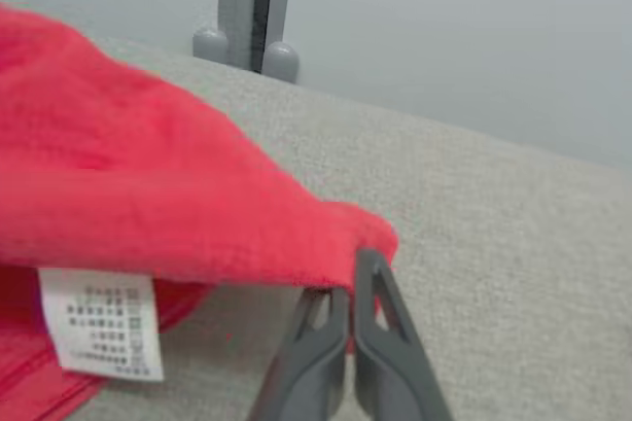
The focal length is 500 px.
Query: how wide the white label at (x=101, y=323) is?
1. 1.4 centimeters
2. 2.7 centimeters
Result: 2
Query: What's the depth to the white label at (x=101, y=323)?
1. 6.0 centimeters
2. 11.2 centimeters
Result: 2
